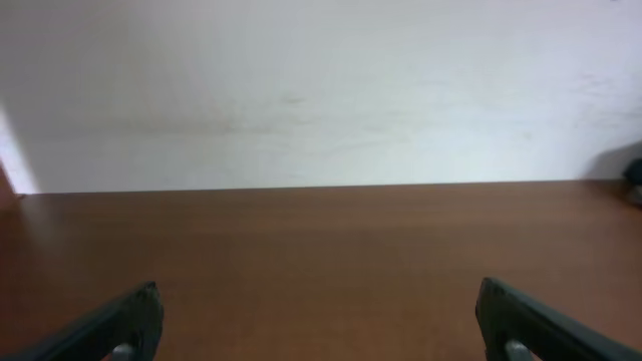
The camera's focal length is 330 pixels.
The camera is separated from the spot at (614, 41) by 54.9 cm.
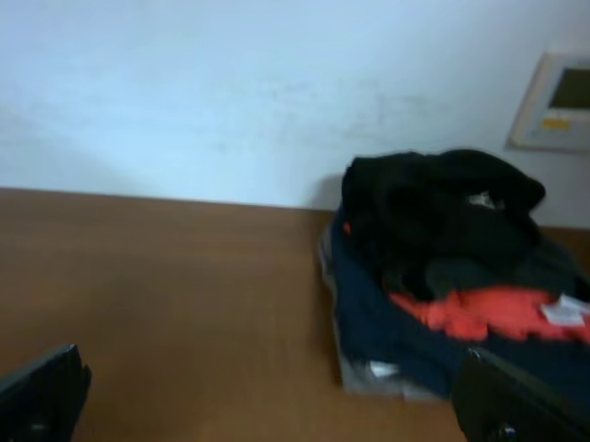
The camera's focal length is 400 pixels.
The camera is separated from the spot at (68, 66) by 52.6 cm.
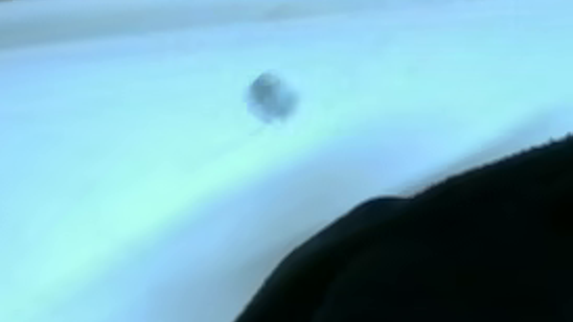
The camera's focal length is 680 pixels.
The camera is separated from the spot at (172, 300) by 39.1 cm.
